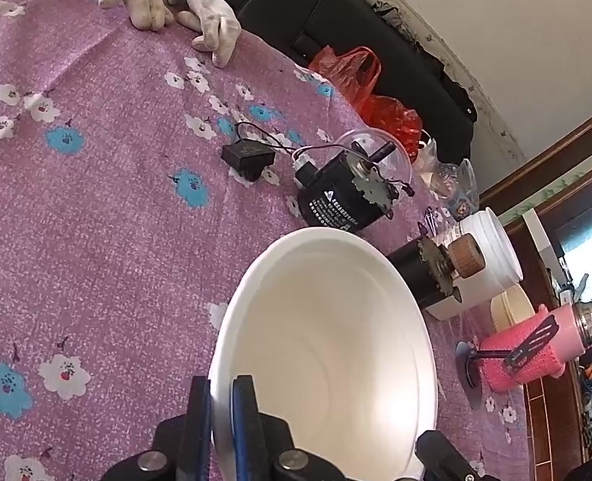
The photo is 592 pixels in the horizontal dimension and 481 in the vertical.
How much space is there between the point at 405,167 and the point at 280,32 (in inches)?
39.06

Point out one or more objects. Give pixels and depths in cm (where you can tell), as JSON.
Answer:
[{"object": "pink knitted bottle", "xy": [543, 342]}, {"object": "white foam bowl", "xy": [338, 342], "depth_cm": 20.5}]

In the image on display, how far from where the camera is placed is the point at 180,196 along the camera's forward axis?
21.4 cm

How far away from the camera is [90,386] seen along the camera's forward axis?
0.12 metres

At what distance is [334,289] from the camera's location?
7.67 inches

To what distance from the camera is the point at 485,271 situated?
1.064ft

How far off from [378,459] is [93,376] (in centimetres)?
15.6

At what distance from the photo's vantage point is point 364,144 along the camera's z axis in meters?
0.30

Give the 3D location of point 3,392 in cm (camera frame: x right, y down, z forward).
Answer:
(-10.7, 5.4, 9.7)

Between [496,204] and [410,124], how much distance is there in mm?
792

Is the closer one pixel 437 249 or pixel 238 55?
pixel 437 249

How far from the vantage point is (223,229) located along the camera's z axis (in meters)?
0.22

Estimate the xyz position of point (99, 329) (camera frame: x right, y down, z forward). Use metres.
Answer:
(-0.082, 0.037, 0.138)

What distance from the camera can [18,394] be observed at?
0.331ft

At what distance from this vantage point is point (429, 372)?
0.20 m

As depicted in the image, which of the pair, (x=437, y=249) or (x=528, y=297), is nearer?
(x=437, y=249)

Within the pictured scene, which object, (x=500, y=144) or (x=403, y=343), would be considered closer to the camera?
(x=403, y=343)

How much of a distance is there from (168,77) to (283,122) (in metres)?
0.12
